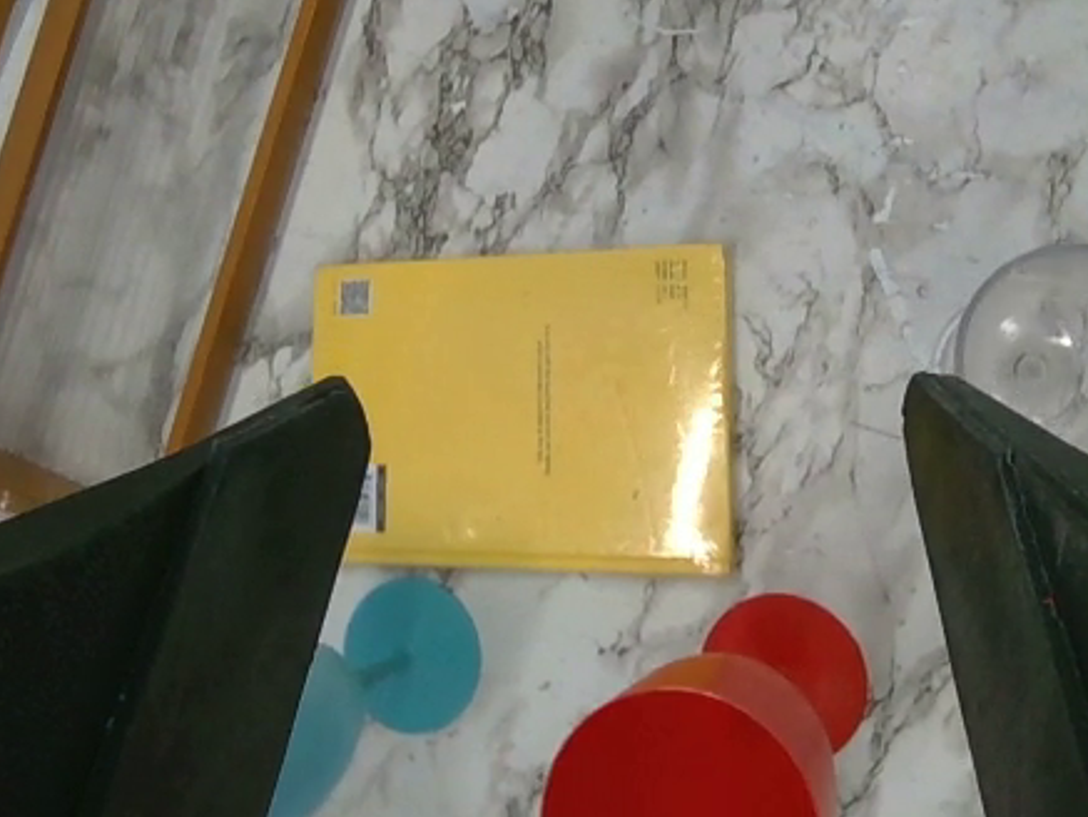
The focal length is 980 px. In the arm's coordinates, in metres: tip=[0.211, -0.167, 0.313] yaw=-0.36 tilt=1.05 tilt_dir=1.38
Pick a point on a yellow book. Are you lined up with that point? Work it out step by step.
Yellow book: pixel (548, 402)
Spot straight below the gripper: (846, 419)
Error right in the image ~ -0.137 m
Error up in the image ~ 0.008 m
Image right, in the arm's axes = (cos(yaw), sin(yaw)) = (cos(-0.36), sin(-0.36)) = (0.936, -0.352)
Image up, in the arm's axes = (-sin(yaw), cos(yaw)) = (0.352, 0.936)
Move = error right * image right + error up * image up = -0.137 * (0.936, -0.352) + 0.008 * (0.352, 0.936) = (-0.125, 0.056) m
New position = tip + move = (0.211, -0.167) + (-0.125, 0.056) = (0.086, -0.111) m
Distance to move = sqrt((-0.125)**2 + 0.056**2) = 0.137 m
Lined up (within 0.02 m)? 0.137 >= 0.02, so no
